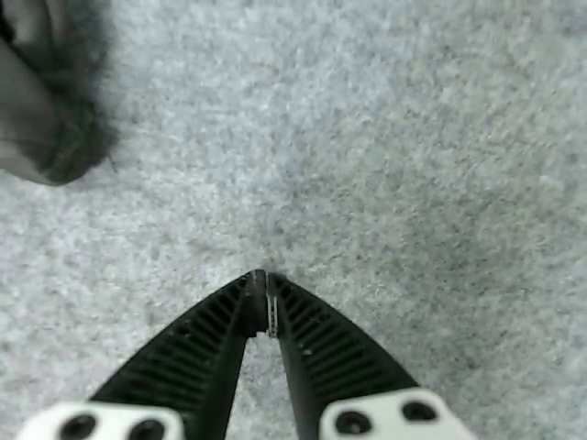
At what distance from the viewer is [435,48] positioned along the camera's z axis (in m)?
0.104

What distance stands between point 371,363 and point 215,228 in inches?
2.27

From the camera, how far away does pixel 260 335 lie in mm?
132

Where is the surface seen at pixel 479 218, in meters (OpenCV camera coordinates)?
(0.055, 0.001, 0.118)

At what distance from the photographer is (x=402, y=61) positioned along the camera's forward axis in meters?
0.105

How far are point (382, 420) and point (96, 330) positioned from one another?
0.324 ft

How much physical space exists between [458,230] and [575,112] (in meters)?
0.042

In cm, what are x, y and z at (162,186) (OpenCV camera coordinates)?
(-3.4, -0.8, 11.8)

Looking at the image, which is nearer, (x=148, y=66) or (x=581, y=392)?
(x=148, y=66)

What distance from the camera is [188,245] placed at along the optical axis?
12.4cm

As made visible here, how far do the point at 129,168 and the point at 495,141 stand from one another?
10.0cm

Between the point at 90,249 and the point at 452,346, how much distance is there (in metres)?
0.116

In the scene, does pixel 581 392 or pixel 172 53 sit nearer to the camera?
pixel 172 53

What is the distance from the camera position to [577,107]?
10.8 cm

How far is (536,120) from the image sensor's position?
0.359 ft

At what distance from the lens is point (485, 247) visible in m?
0.121

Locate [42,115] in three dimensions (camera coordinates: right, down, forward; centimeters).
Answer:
(-5.6, -2.3, 9.8)

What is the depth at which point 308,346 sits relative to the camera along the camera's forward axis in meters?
0.094

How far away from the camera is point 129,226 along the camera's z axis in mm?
123

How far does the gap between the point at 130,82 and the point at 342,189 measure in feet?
0.205
